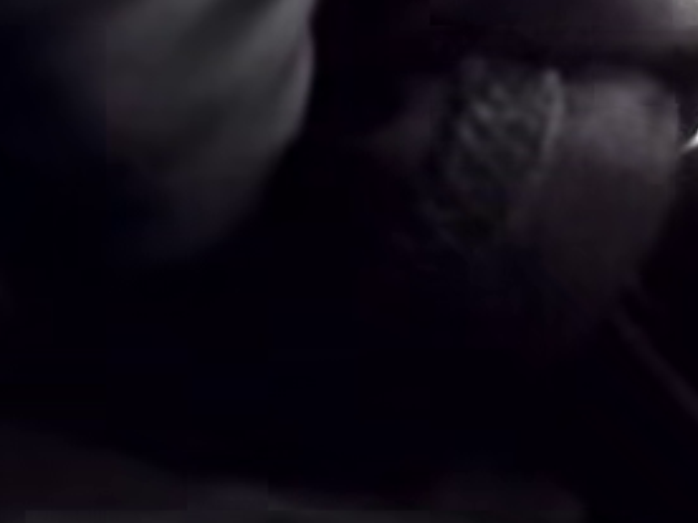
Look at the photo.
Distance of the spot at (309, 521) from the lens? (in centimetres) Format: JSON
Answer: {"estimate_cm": 5.9}
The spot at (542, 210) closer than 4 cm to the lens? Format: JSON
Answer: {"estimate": false}
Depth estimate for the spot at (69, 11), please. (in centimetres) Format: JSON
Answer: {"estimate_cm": 5.3}
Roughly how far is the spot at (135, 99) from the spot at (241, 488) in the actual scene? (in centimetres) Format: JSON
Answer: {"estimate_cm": 3.0}
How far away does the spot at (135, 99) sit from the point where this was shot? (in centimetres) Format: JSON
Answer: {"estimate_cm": 5.9}
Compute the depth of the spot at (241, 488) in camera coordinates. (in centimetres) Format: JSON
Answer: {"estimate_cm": 6.1}
